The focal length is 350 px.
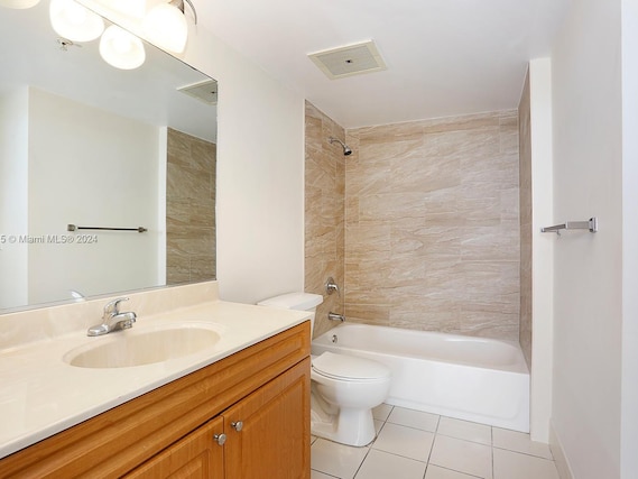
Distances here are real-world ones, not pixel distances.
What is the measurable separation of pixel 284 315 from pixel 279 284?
85cm

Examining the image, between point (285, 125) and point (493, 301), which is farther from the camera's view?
point (493, 301)

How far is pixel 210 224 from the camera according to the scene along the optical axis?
1.69 metres

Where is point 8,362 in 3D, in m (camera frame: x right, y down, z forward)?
(-0.80, 0.32, 0.87)

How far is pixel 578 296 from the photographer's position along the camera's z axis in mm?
1453

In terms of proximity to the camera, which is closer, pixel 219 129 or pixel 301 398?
pixel 301 398

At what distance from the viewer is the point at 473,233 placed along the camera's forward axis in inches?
114

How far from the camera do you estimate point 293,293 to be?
2289 mm

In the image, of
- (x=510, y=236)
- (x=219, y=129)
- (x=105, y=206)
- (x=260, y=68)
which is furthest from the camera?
(x=510, y=236)

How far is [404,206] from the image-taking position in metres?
3.11

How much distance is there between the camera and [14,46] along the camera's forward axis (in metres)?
1.05

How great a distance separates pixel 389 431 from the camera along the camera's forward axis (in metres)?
2.09

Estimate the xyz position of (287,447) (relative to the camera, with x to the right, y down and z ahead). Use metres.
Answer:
(-0.12, 0.78, 1.30)

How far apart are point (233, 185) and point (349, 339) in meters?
1.81

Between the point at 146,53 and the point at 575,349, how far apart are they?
219 cm

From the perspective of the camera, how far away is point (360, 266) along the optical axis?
327 cm

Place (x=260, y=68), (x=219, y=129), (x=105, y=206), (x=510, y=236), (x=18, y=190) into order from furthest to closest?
(x=510, y=236), (x=260, y=68), (x=219, y=129), (x=105, y=206), (x=18, y=190)

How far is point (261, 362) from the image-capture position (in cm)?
115

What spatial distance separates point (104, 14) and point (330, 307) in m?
2.41

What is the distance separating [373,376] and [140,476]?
1.37 m

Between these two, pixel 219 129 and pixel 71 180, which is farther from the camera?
pixel 219 129

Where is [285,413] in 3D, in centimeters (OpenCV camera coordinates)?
(-12, 64, 128)

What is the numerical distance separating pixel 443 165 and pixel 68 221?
271cm
